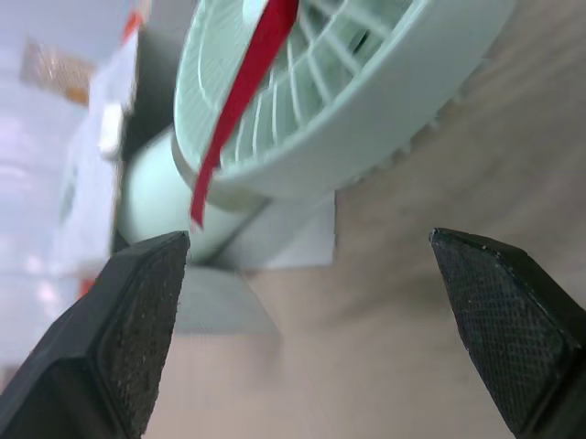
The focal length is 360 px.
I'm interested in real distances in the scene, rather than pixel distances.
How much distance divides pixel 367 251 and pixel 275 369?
0.083 metres

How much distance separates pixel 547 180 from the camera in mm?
105

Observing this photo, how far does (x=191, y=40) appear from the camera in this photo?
154 millimetres

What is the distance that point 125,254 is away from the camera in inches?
2.84

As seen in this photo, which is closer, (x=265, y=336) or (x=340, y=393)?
(x=340, y=393)

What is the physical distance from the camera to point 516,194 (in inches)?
4.37

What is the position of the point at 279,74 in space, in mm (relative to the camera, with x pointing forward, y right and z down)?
(93, -3, -38)

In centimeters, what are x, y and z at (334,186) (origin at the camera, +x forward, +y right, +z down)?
(9.9, 1.1, -0.9)

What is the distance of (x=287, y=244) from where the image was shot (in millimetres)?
196

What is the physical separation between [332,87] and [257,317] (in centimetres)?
14.3

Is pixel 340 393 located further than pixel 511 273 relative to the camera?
Yes

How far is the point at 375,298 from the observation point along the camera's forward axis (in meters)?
0.145

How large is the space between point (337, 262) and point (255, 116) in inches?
3.44

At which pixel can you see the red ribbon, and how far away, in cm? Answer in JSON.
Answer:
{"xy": [241, 96], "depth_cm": 10.1}

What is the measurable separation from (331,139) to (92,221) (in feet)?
0.582

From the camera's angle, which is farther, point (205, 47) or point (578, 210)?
point (205, 47)

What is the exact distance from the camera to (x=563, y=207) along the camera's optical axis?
0.101 metres

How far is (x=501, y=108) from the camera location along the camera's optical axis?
0.119 m
